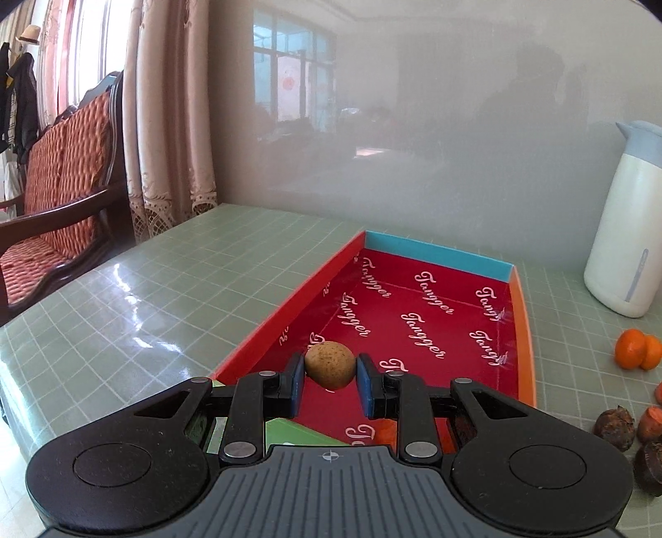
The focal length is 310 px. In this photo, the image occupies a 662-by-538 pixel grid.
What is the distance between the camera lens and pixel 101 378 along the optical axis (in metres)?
0.20

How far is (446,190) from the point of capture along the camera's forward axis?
1.483 feet

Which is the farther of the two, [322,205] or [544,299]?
[322,205]

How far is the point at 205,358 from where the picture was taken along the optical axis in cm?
23.3

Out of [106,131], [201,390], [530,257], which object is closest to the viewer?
[201,390]

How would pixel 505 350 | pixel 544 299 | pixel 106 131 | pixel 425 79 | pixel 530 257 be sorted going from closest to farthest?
pixel 505 350 → pixel 544 299 → pixel 425 79 → pixel 530 257 → pixel 106 131

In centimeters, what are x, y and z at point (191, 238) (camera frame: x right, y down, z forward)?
(-21.6, -7.4, 44.3)

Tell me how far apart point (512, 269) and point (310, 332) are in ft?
0.66

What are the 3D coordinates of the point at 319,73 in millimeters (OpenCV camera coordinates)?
(-19, -371, 446)

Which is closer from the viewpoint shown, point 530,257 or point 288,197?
point 530,257

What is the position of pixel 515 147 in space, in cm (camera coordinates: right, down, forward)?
(27.9, -20.8, 37.0)

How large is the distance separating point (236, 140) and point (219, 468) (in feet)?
2.13

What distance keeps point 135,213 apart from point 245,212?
27.1 centimetres

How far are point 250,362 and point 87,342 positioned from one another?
0.641 feet

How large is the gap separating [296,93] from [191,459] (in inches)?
22.73

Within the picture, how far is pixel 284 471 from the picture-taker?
5.4cm

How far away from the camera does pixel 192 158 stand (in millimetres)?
556

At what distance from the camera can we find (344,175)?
0.52 metres

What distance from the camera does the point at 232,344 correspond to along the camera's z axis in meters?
0.25

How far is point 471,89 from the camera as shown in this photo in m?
0.36

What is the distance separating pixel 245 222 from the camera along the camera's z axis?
1.656 ft

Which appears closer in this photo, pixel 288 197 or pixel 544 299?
pixel 544 299

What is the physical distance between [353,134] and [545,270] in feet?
1.24
